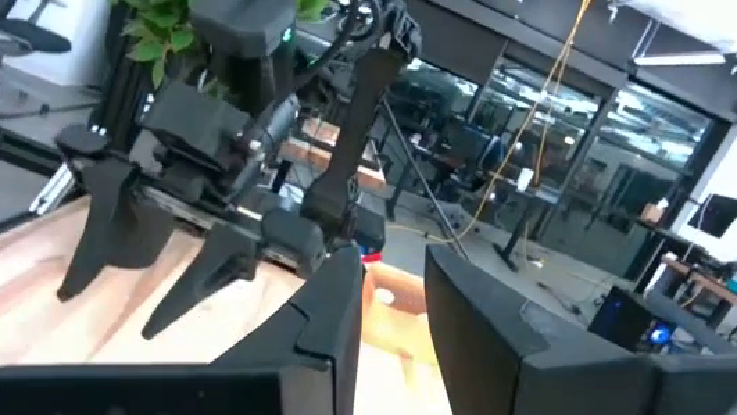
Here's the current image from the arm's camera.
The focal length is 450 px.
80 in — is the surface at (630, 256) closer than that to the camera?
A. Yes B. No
B
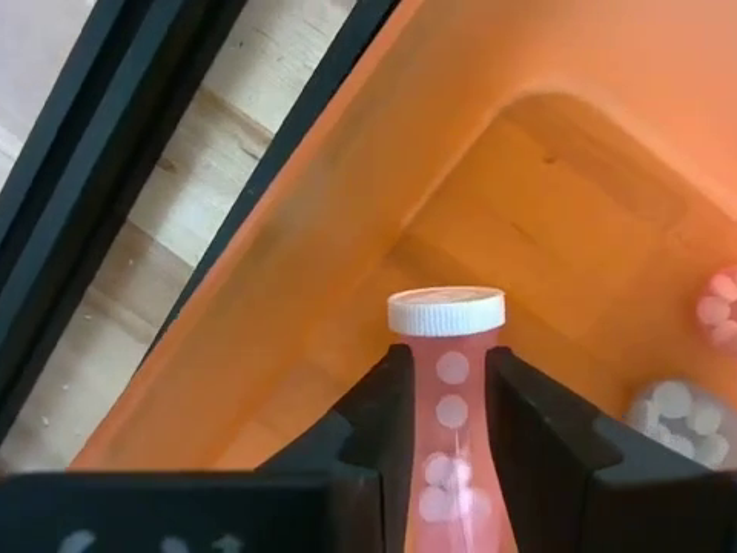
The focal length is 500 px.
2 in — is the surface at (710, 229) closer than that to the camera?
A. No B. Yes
A
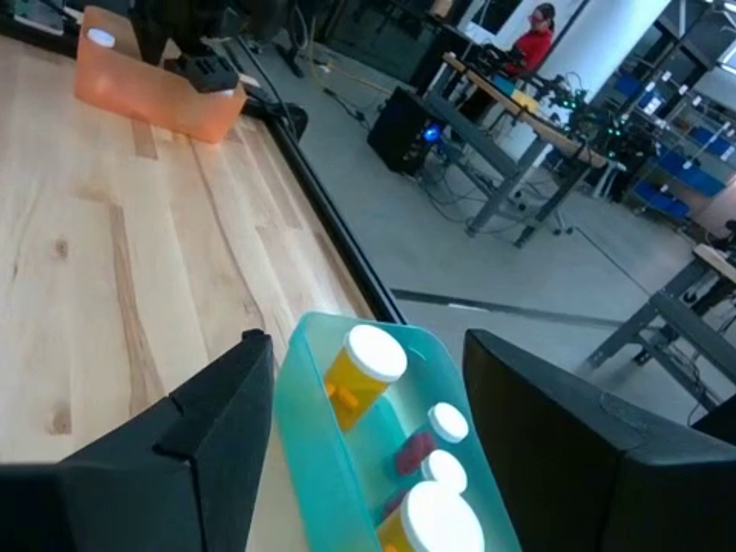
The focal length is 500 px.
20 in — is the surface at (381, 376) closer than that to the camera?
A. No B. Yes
B
